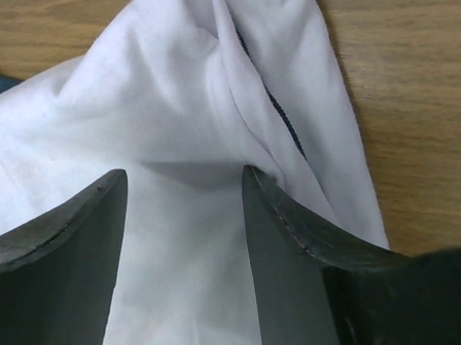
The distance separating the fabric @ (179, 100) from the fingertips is 0.028 m.
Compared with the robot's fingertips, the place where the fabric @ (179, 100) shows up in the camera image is higher.
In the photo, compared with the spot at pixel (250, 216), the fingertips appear higher.
